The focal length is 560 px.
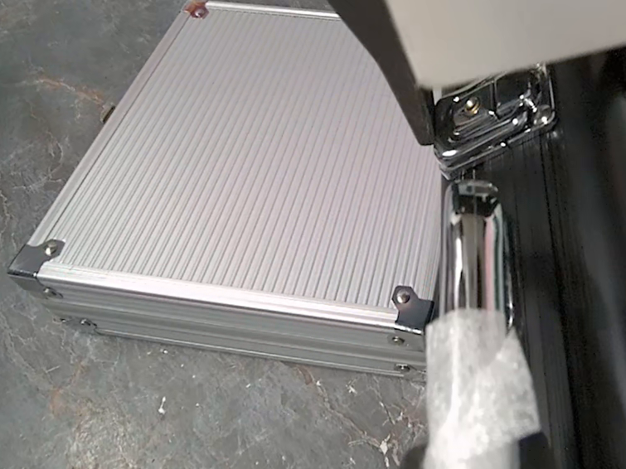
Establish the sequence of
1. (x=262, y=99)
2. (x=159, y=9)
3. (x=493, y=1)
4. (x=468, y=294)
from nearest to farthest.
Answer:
(x=493, y=1)
(x=468, y=294)
(x=262, y=99)
(x=159, y=9)

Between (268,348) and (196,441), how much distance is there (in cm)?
5.4

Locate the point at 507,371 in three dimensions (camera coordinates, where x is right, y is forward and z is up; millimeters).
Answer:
(28, 78, -19)

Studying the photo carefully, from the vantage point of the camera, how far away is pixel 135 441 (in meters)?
0.326

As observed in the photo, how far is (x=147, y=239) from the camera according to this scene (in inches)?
12.30

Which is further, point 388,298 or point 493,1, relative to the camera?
point 388,298

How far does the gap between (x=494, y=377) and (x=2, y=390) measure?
339 mm

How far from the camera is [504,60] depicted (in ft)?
0.192

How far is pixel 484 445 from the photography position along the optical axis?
0.245 feet

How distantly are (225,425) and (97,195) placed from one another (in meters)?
0.131

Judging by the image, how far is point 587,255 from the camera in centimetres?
10.6

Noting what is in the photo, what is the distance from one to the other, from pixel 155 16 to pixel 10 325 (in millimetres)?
261

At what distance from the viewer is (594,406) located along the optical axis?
0.095m

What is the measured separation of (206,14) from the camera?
40.0 centimetres

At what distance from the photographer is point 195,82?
36.7 centimetres

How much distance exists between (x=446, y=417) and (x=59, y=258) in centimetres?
27.2

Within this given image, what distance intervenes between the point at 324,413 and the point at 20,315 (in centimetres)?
19.0

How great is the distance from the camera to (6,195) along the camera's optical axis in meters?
0.435

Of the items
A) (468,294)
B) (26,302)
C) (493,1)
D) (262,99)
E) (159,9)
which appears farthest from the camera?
(159,9)

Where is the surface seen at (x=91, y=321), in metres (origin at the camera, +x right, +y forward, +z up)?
(-0.110, 0.343, -0.041)

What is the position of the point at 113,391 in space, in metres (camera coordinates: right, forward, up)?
(-0.099, 0.344, -0.076)

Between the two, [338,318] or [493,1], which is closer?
[493,1]

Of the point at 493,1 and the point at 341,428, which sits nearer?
the point at 493,1
